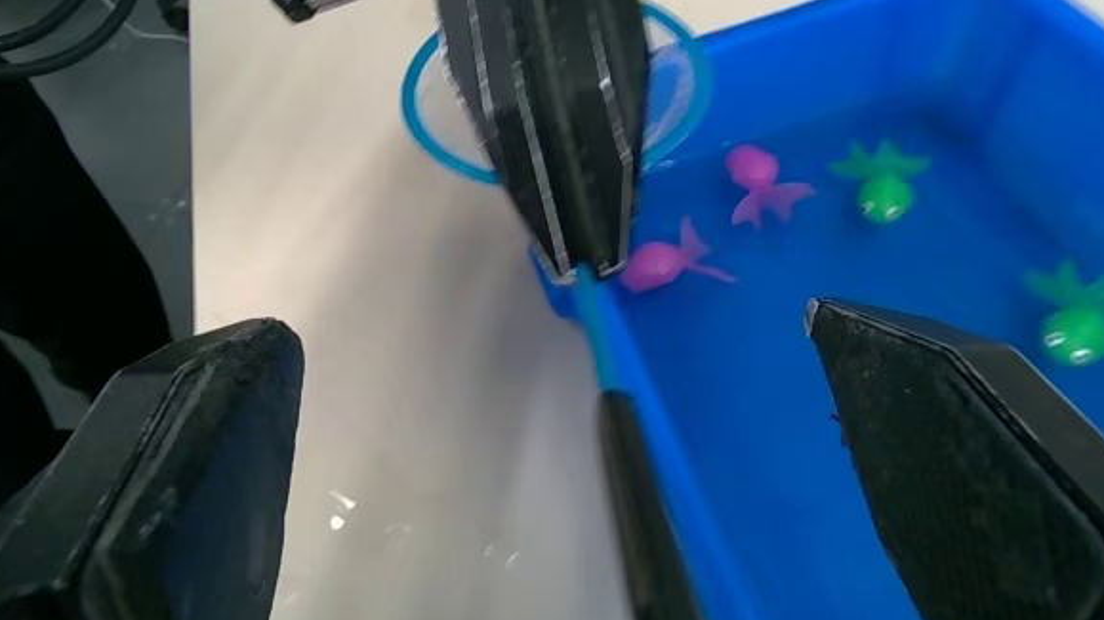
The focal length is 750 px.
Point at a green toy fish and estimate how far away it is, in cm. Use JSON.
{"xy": [883, 170], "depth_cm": 29.5}
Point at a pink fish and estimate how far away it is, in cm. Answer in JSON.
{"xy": [654, 264], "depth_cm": 27.6}
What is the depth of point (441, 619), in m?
0.248
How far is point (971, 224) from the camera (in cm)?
27.8
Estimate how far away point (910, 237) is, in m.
0.279
